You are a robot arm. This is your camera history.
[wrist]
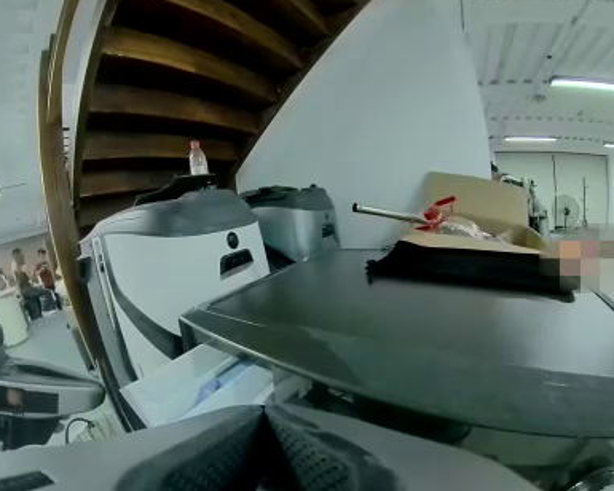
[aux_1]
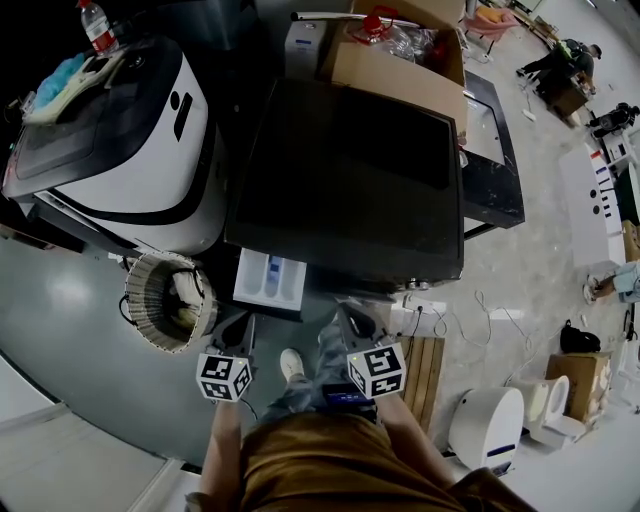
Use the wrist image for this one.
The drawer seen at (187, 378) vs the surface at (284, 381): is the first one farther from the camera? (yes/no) Yes.
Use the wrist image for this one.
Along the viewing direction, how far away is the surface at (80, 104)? Close to 28.4 in.
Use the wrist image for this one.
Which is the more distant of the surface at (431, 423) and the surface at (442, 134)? Probably the surface at (442, 134).
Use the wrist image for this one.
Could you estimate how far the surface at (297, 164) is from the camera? Somewhere near 66.8 in.
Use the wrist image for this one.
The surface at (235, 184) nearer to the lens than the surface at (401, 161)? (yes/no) No.
